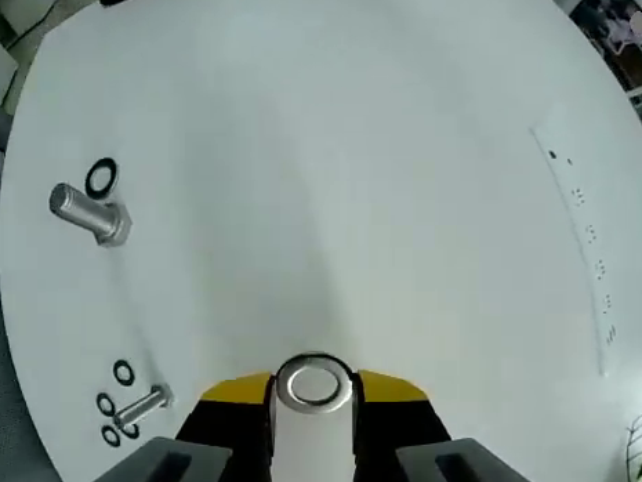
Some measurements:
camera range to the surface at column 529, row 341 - 20.5 cm.
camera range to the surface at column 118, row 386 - 16.2 cm.
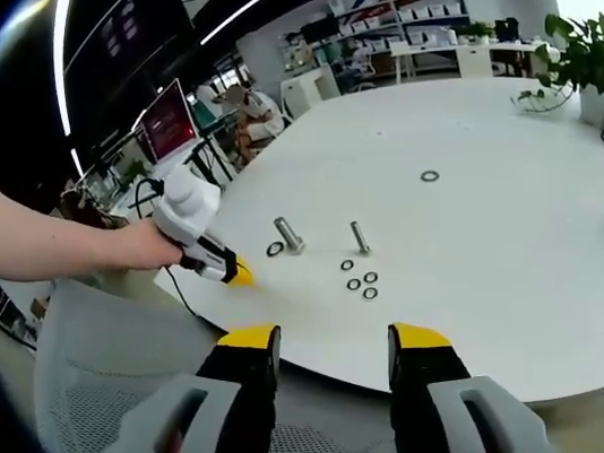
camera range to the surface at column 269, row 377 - 7.7 cm.
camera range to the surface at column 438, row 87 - 76.0 cm.
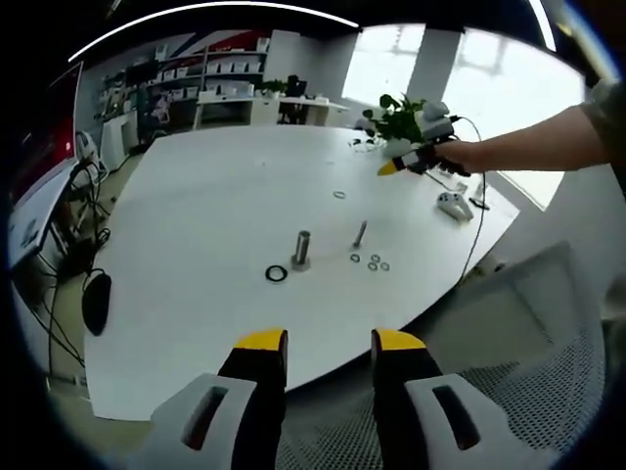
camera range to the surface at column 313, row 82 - 469.5 cm.
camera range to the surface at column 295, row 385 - 20.5 cm.
